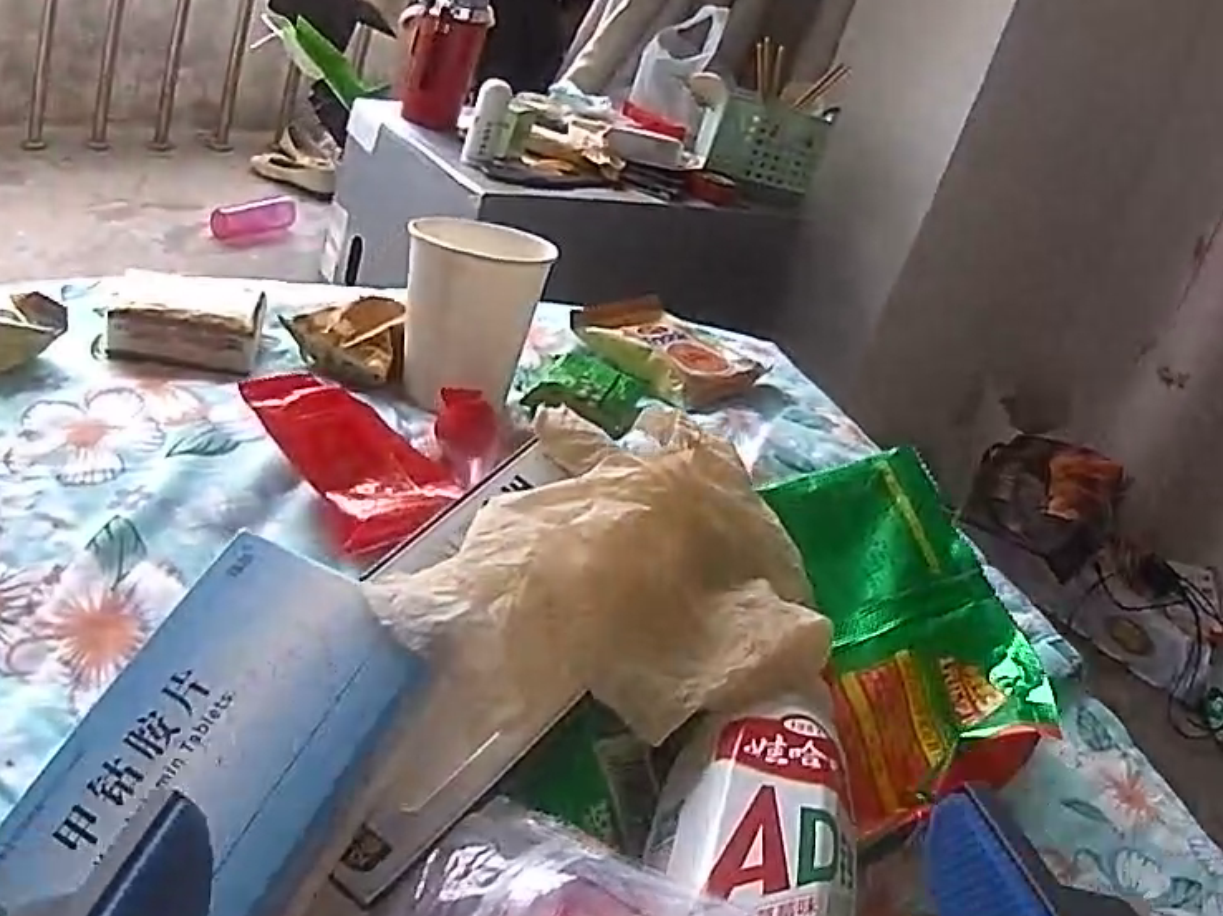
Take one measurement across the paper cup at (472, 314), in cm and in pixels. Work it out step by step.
Actual span: about 5.7 cm
Opposite edges: (408, 311), (531, 318)
Span in pixels = sqrt((531 - 408)^2 + (318 - 311)^2) = 123 px
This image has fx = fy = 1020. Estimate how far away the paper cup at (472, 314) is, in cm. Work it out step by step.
Depth = focal length * actual span / span in pixels = 1020 * 5.7 / 123 = 47.3 cm
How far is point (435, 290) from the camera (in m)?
0.455
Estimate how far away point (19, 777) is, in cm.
26.1
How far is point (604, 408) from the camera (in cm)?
51.7
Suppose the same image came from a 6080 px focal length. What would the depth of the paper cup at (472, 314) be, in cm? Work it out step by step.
Depth = focal length * actual span / span in pixels = 6080 * 5.7 / 123 = 281.8 cm
